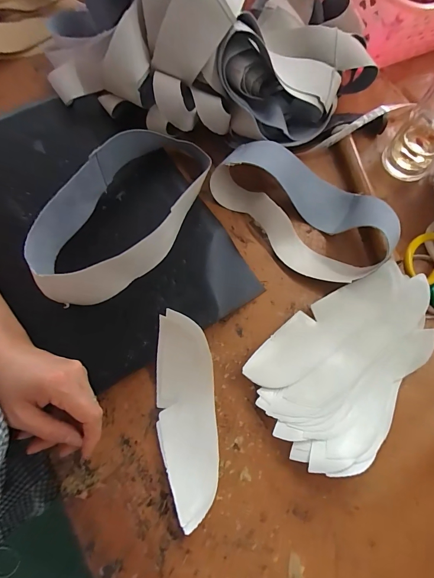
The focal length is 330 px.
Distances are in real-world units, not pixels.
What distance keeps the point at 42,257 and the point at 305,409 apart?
33.2 centimetres

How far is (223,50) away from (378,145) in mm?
268

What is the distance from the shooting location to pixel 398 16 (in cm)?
44.7

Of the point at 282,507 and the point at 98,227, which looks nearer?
the point at 282,507

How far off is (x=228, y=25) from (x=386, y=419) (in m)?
0.48

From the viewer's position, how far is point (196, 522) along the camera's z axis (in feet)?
1.05

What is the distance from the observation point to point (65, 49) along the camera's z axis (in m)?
0.45

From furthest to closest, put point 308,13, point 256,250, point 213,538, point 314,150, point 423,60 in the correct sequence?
point 423,60 → point 308,13 → point 314,150 → point 256,250 → point 213,538

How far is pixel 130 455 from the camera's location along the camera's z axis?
350 millimetres

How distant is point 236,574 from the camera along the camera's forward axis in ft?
1.06

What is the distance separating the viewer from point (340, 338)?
39.6 centimetres

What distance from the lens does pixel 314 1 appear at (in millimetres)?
523

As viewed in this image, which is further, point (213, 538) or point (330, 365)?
point (330, 365)

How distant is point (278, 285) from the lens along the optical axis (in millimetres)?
425

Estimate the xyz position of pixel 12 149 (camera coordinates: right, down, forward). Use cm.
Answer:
(-27.1, -18.5, 43.9)

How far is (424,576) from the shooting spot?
1.073ft

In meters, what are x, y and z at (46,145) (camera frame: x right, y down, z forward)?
(-0.228, -0.192, 0.442)

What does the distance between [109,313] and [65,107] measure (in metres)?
0.31

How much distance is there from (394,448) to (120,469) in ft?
0.98

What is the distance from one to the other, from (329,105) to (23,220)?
0.43 meters

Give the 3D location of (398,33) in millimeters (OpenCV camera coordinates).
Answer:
(258, -363, 470)

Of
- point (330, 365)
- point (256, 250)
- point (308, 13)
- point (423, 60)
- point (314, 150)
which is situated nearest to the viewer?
point (330, 365)
